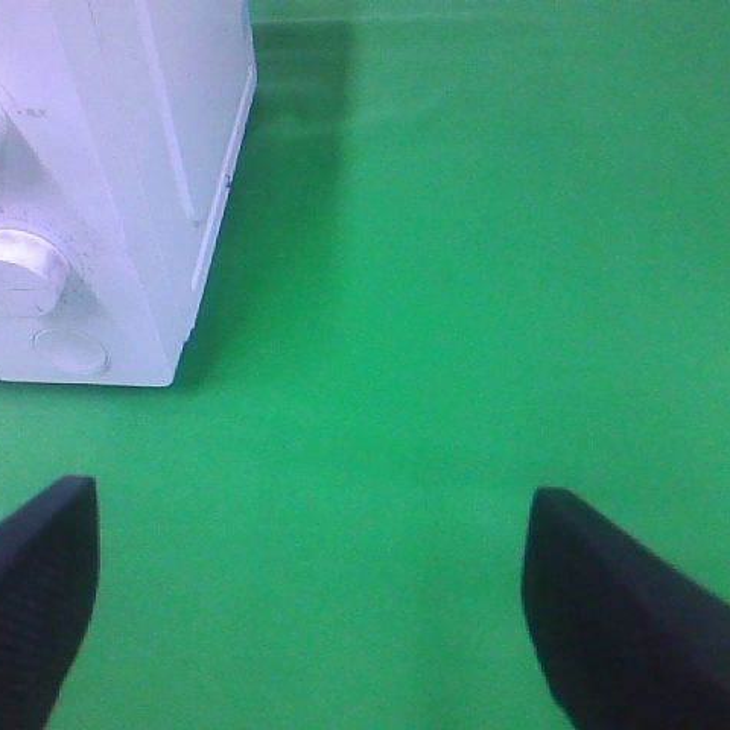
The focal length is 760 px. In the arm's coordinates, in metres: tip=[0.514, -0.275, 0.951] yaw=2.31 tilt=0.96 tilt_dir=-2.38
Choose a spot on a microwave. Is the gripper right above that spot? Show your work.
Microwave: pixel (37, 151)
Where the gripper would land: (325, 729)
Gap right in the picture ≈ -0.104 m
Gap up in the picture ≈ 0.173 m
Picture right, in the arm's axes = (cos(yaw), sin(yaw)) = (cos(2.31), sin(2.31)) = (-0.674, 0.739)
Picture up, in the arm's axes = (-sin(yaw), cos(yaw)) = (-0.739, -0.674)
Move = gap right * picture right + gap up * picture up = -0.104 * (-0.674, 0.739) + 0.173 * (-0.739, -0.674) = (-0.058, -0.193) m
Target = tip + move = (0.514, -0.275) + (-0.058, -0.193) = (0.456, -0.468) m
Length of the move = sqrt((-0.058)^2 + (-0.193)^2) = 0.202 m
Lined up (within 0.02 m)? 0.202 >= 0.02, so no
